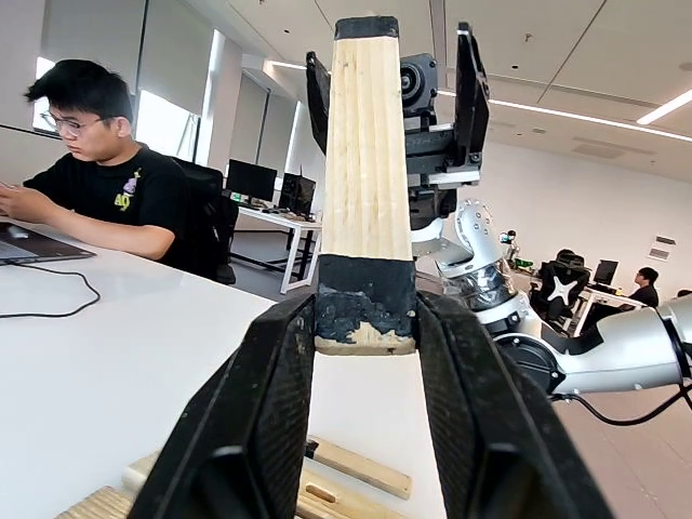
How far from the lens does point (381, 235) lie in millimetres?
103

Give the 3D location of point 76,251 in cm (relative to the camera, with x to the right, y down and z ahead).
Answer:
(-69.0, -7.3, 80.8)

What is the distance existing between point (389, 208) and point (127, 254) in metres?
1.024

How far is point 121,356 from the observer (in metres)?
0.462

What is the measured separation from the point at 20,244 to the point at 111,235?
191mm

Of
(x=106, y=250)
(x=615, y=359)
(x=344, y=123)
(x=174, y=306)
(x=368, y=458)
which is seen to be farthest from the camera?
(x=106, y=250)

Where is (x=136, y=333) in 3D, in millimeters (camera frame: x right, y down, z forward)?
(-354, 84, 529)

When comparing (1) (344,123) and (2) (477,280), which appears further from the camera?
(2) (477,280)

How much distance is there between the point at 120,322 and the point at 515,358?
59.3 cm

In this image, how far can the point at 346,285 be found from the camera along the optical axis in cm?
9.6

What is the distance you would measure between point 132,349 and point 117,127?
29.74 inches

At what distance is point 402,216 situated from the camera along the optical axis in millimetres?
105

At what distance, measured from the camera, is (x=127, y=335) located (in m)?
0.515

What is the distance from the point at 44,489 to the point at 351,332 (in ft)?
1.120

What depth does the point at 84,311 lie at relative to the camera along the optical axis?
1.806ft

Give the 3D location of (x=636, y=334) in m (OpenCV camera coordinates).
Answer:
(0.244, 0.047, 0.287)

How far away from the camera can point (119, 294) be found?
649 millimetres

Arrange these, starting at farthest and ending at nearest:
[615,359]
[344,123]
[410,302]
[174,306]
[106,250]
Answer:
[106,250] > [174,306] > [615,359] > [344,123] > [410,302]

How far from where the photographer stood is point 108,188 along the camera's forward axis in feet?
3.161

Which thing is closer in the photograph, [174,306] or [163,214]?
[174,306]

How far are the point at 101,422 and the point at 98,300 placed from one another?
0.353 m

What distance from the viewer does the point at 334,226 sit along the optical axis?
10.5 centimetres

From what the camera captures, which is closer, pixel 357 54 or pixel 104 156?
pixel 357 54
